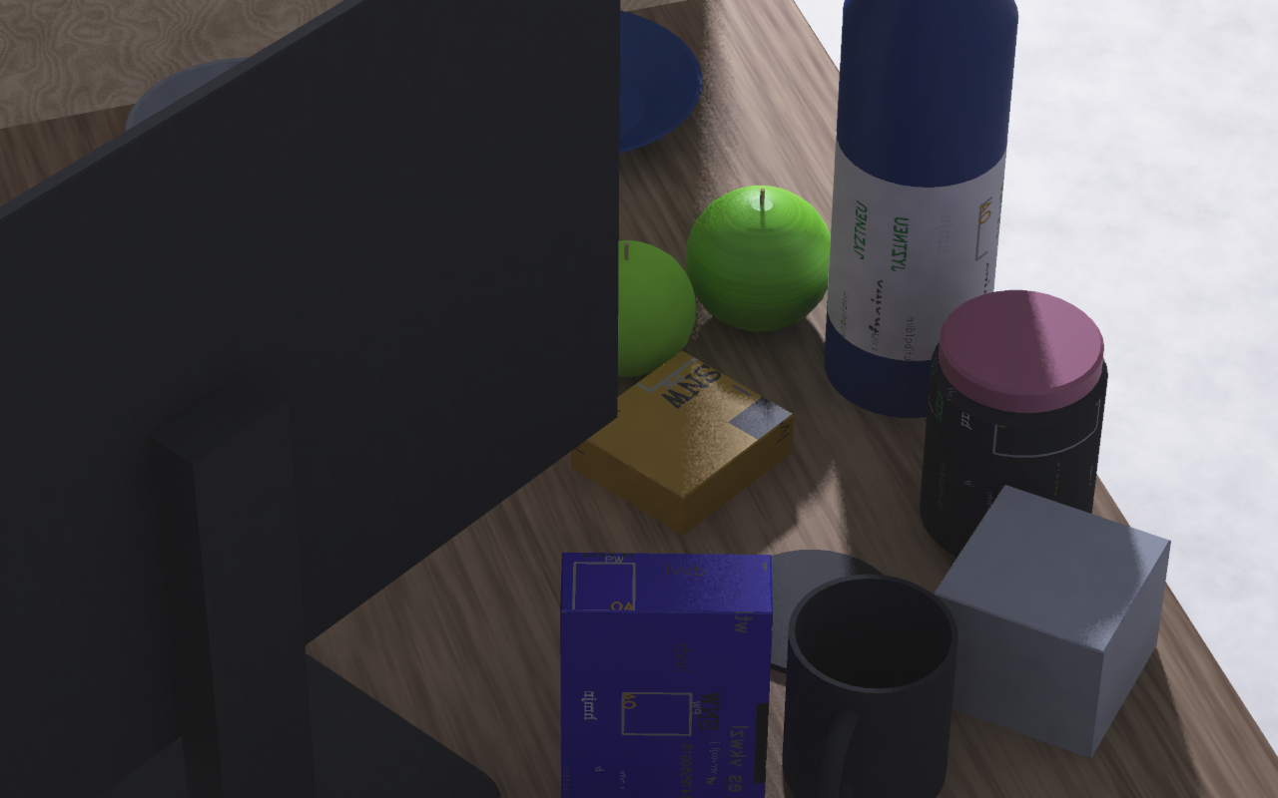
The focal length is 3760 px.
viewer distance to the surface at <1005, 537>: 183 centimetres.
viewer distance to the box at <1052, 617>: 179 centimetres.
viewer distance to the surface at <434, 323>: 169 centimetres.
viewer distance to the jar at <1010, 409>: 184 centimetres.
viewer distance to the surface at <285, 521>: 162 centimetres.
viewer distance to the surface at <992, 720>: 183 centimetres.
range the box at <1052, 617> to the jar at <1010, 409>: 11 centimetres.
farther item, the surface at <187, 790> vs the surface at <642, 239>: The surface at <642, 239>.
